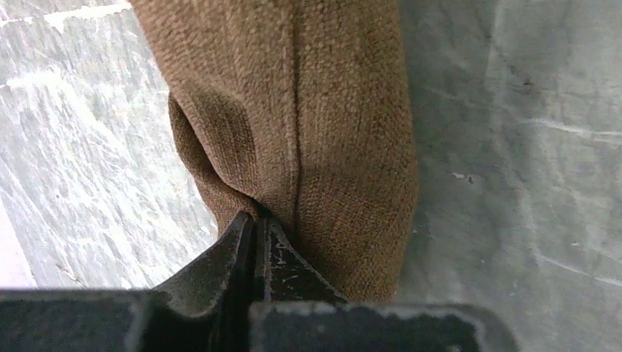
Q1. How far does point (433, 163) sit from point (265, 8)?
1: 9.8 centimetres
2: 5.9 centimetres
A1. 2

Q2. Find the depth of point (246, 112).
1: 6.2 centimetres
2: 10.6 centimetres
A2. 2

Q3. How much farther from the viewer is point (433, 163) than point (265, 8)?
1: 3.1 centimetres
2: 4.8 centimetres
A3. 1

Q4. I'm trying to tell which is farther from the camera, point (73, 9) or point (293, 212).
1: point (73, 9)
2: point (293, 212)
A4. 1

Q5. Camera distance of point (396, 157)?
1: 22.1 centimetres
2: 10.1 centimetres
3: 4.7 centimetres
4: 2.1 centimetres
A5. 2

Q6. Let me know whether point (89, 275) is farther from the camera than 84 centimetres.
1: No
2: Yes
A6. 1

